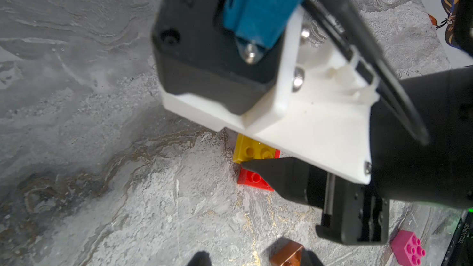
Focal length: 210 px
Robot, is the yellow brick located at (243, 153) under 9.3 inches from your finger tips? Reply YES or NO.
YES.
